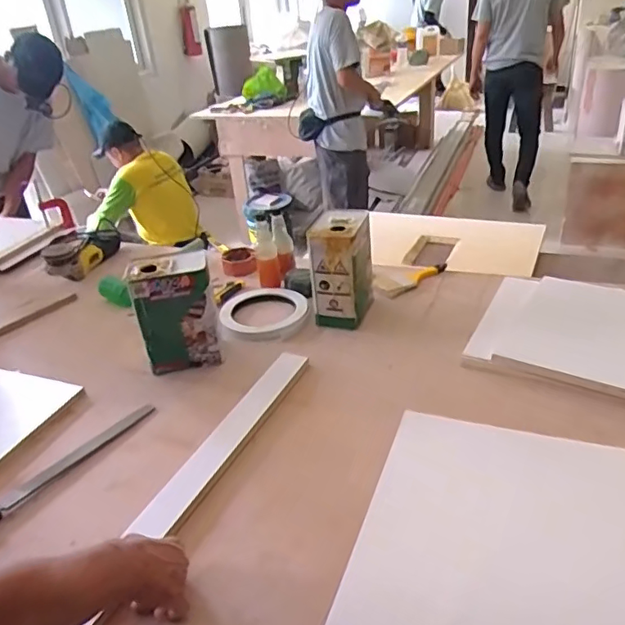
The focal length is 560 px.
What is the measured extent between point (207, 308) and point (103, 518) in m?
0.426

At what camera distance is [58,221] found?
2026 millimetres

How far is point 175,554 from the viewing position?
726 mm

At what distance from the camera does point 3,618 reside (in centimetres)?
48.1

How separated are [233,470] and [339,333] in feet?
1.448

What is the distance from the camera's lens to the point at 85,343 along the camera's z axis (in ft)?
4.220

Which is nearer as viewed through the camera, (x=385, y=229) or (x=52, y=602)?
(x=52, y=602)

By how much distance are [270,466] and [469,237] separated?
1055 millimetres

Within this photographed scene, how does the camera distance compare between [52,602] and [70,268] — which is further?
[70,268]

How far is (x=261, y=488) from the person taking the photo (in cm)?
89.4

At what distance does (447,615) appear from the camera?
667 mm

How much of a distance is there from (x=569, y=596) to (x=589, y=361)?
50.2cm

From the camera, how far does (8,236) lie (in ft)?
7.665

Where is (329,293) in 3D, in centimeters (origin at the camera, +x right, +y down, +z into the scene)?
(3.7, -4.2, 124.6)

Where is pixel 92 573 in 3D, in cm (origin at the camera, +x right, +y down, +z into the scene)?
(-23.1, 27.4, 59.5)

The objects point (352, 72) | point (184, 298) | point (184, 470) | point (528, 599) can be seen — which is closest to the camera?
point (528, 599)

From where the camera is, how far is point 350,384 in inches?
43.24

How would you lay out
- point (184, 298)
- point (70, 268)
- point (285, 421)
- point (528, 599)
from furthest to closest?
1. point (70, 268)
2. point (184, 298)
3. point (285, 421)
4. point (528, 599)

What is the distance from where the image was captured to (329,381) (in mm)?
1106

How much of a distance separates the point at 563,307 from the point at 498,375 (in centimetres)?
22.8

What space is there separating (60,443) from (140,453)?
0.159m

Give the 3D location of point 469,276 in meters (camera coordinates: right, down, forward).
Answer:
(0.400, -0.091, 1.442)

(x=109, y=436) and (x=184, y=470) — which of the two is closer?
(x=184, y=470)
